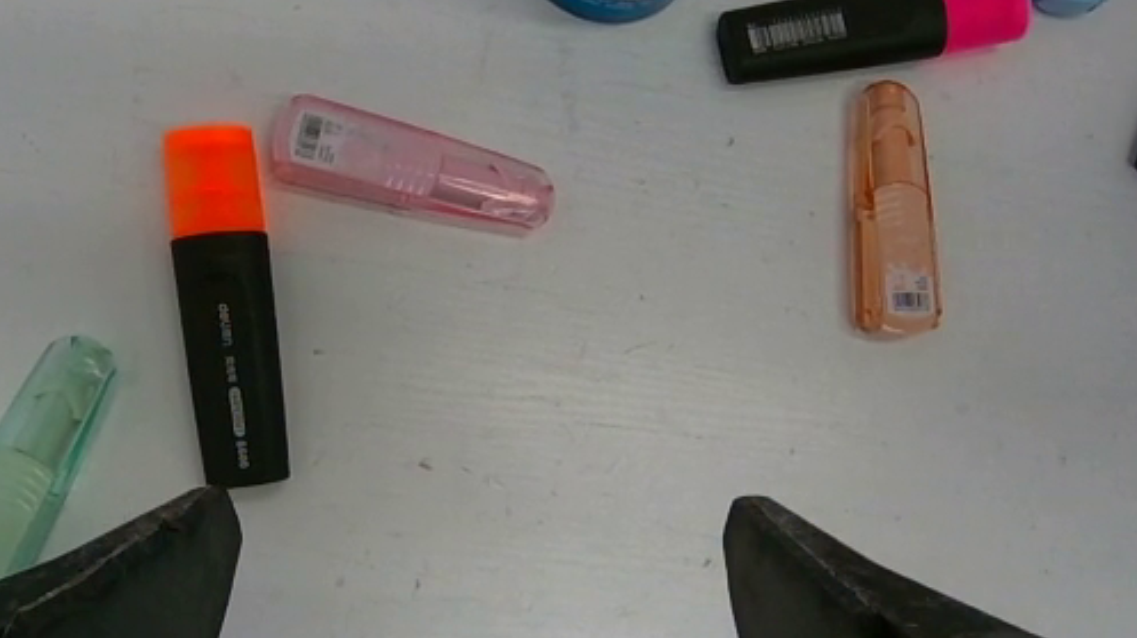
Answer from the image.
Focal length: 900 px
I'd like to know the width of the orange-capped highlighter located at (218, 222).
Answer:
2.5 centimeters.
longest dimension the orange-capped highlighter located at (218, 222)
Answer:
10.4 centimeters.
